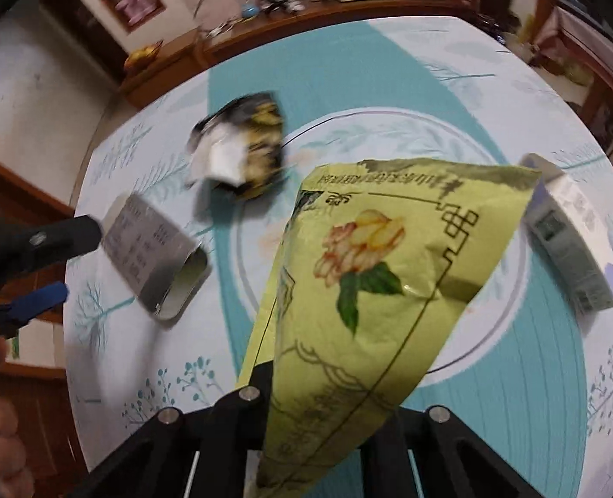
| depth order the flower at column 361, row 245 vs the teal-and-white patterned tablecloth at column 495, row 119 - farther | The teal-and-white patterned tablecloth. |
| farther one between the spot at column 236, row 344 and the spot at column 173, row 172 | The spot at column 173, row 172. |
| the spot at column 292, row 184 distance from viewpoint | 18.5 cm. |
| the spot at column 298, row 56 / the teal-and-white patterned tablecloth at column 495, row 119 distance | 22.6 cm. |
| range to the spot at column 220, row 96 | 25.8 cm. |
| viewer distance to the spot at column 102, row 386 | 16.6 cm. |
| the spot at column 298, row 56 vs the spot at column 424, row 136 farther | The spot at column 298, row 56. |
